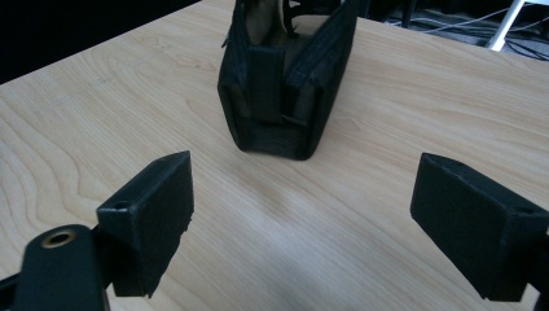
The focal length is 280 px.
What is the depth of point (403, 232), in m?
0.158
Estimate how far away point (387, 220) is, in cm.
16.4
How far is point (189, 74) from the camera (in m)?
0.281
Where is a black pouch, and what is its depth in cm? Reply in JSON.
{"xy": [282, 66], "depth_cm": 14.0}
